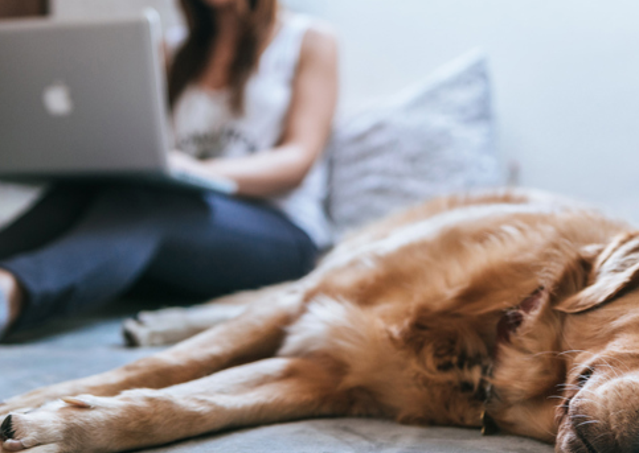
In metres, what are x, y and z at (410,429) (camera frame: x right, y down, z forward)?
(0.15, 0.33, 1.20)

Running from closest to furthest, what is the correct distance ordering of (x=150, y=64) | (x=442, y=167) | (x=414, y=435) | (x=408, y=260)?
(x=414, y=435), (x=408, y=260), (x=150, y=64), (x=442, y=167)

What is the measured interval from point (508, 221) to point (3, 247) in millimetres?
1325

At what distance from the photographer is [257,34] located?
2.71 m

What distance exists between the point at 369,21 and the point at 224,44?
63 centimetres

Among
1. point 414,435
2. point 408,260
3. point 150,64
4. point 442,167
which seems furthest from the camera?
point 442,167

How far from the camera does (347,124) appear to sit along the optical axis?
110 inches

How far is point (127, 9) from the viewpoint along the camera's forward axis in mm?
3547

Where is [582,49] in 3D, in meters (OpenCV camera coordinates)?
(0.94, -0.64, 2.73)

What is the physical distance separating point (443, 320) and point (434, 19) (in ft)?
6.44

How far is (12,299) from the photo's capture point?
174 centimetres

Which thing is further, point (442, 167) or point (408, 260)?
point (442, 167)

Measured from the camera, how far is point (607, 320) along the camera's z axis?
117 centimetres

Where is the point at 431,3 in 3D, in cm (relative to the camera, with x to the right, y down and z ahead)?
(44, -88, 297)

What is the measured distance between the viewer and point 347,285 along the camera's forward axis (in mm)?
1406

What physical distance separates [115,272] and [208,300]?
493 millimetres

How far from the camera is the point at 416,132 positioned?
2.64 meters

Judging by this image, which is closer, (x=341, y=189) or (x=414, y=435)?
(x=414, y=435)

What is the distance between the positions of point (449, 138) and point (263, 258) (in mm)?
823

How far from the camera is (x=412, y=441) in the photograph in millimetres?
1124

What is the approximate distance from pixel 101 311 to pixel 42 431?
5.13ft

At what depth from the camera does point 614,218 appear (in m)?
1.52

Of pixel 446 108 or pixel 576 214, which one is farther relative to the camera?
pixel 446 108
